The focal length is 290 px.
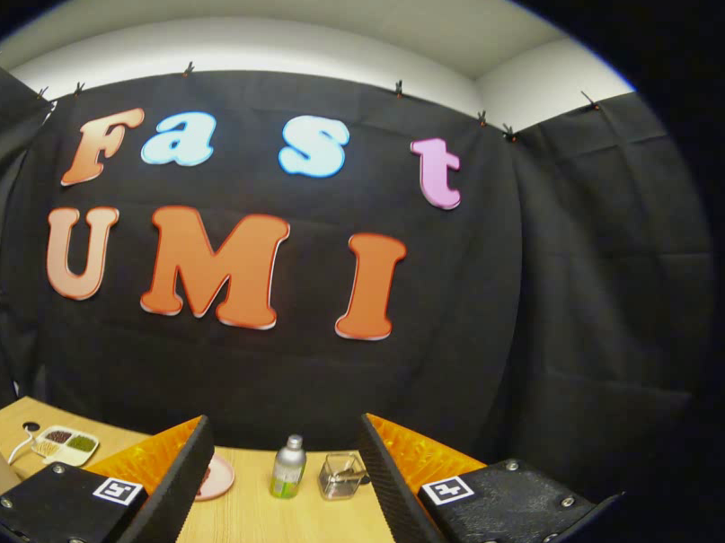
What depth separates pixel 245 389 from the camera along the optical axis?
26.11 inches

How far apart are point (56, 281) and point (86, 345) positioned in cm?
26.5

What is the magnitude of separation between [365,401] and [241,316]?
43.8 centimetres

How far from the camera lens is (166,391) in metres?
0.60

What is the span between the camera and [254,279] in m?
0.70

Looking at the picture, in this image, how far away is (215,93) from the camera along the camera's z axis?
2.525 ft

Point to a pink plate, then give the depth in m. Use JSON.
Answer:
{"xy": [219, 477], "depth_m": 0.410}

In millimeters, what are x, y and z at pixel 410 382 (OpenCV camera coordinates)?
(154, 364, 802)

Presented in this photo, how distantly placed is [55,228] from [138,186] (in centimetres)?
35.4

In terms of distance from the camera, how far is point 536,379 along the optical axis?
81.9cm

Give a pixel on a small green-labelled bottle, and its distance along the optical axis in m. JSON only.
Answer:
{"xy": [288, 468], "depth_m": 0.396}

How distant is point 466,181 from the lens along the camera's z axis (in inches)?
38.73

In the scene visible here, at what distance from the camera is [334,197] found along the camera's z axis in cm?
80.4

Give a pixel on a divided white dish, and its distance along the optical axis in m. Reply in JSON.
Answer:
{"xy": [66, 445], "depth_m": 0.267}

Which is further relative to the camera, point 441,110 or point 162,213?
point 441,110

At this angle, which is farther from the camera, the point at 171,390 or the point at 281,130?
the point at 281,130

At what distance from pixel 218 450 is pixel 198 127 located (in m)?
1.09

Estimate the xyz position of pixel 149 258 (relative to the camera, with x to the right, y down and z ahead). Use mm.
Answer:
(-556, -53, 635)

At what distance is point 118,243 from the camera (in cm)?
61.1

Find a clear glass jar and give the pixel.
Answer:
(341, 476)
